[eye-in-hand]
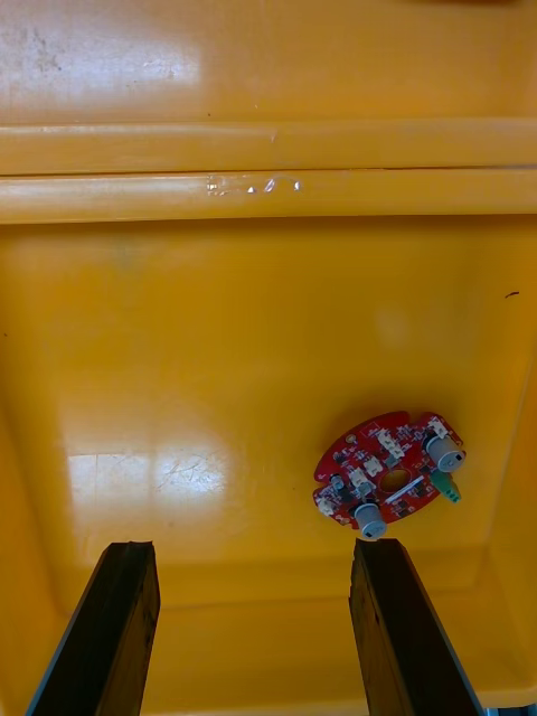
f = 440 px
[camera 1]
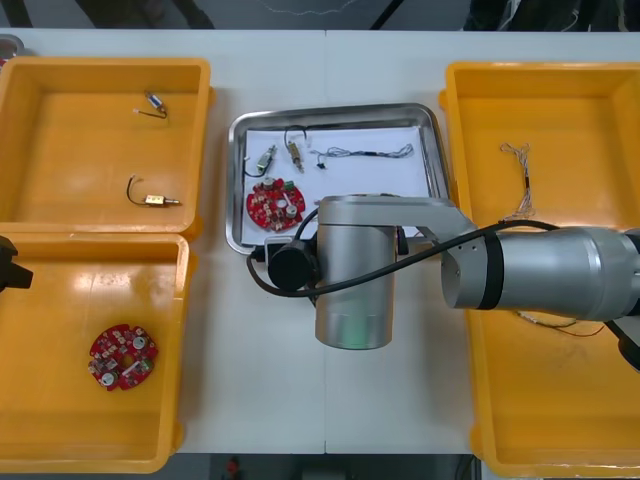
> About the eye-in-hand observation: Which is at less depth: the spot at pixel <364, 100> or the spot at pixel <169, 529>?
spot at pixel <364, 100>
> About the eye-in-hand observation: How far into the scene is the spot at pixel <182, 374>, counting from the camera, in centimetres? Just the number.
24.1
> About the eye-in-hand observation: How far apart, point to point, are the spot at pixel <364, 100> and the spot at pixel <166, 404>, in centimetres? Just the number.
18.2
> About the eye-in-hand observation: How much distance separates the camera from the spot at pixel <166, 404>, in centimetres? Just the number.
24.7
